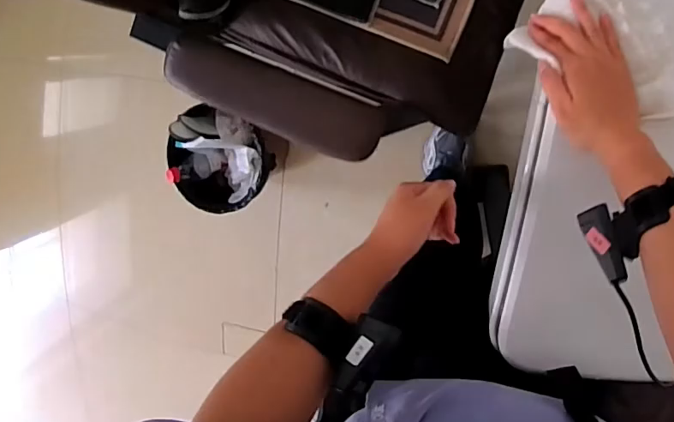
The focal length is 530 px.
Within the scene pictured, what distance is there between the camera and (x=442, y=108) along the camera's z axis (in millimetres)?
785

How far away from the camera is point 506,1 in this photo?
73.0 centimetres

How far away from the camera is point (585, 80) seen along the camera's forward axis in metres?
0.421

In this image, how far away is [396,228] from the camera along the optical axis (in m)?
0.468

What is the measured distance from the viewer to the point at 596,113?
413 mm

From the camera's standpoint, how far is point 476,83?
30.88 inches

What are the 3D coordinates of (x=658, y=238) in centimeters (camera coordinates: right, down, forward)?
(24.6, 2.9, 35.4)

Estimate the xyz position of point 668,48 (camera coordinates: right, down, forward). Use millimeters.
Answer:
(316, -151, 414)

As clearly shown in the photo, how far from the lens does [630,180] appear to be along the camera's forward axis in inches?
15.80

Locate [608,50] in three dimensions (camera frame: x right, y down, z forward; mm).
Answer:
(254, -149, 432)

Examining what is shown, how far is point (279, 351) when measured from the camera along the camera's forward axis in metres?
0.412

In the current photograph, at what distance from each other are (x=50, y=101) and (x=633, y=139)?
9.188ft

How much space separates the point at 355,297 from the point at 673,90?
1.163ft

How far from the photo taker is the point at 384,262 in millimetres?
458
